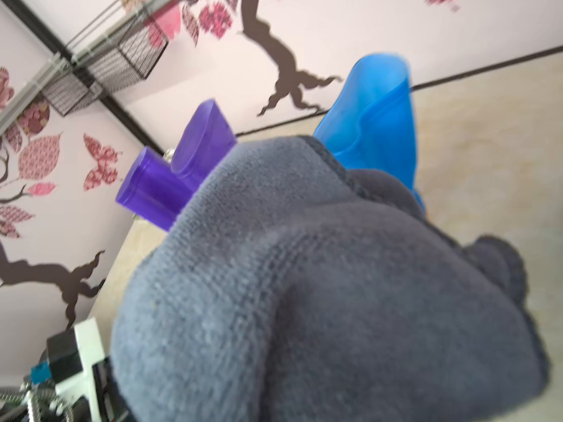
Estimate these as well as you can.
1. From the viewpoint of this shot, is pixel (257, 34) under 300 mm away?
no
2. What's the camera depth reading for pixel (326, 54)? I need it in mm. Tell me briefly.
Depth: 692 mm.
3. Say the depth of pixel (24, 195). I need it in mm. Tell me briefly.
Its depth is about 640 mm.
